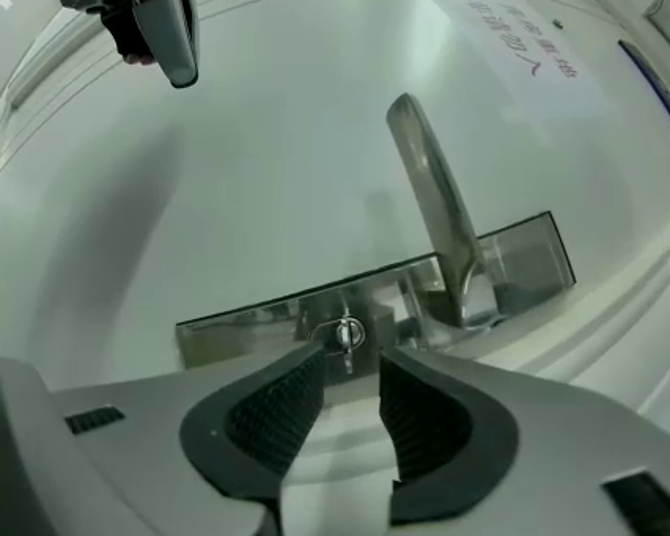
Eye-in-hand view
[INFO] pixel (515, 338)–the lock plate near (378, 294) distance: 11.1 centimeters
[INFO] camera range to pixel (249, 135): 20.0 centimeters
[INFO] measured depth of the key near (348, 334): 16.7 centimeters
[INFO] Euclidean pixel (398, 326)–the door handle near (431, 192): 9.6 centimeters
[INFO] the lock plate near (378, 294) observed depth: 16.8 centimeters
